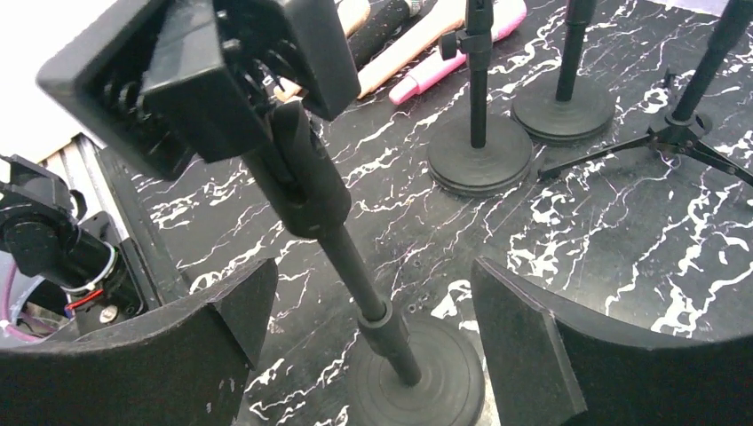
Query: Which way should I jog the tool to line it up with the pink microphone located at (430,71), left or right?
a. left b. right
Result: b. right
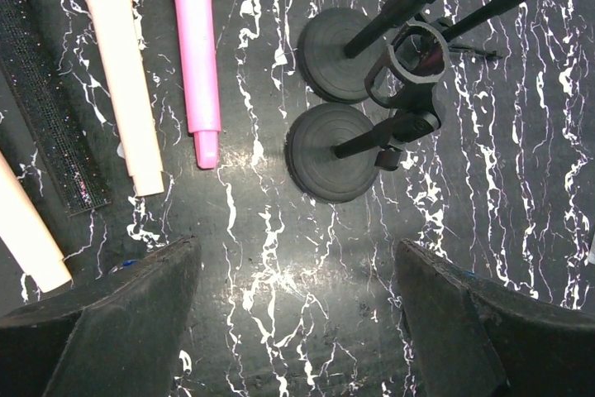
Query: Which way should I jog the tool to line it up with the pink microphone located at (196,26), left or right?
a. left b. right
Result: a. left
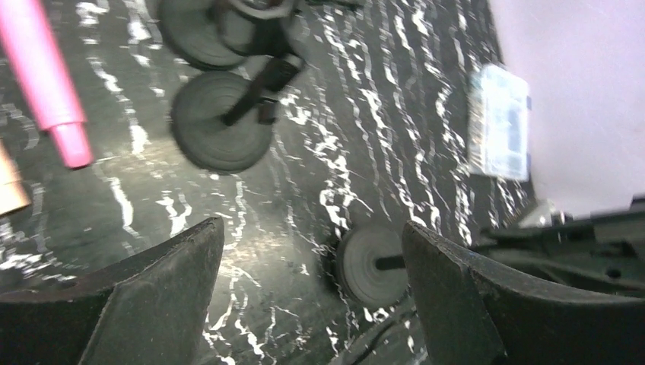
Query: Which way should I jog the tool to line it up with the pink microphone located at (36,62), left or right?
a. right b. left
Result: b. left
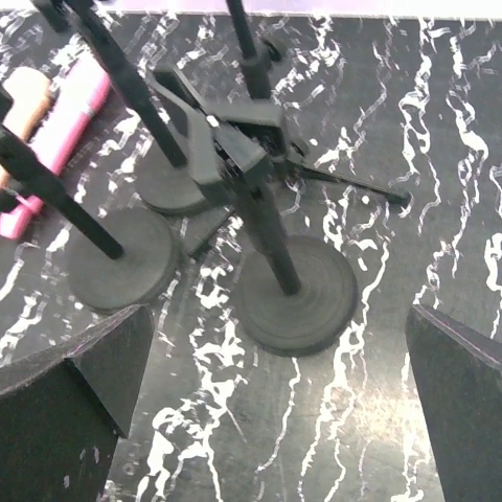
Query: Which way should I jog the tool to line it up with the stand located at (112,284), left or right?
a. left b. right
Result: a. left
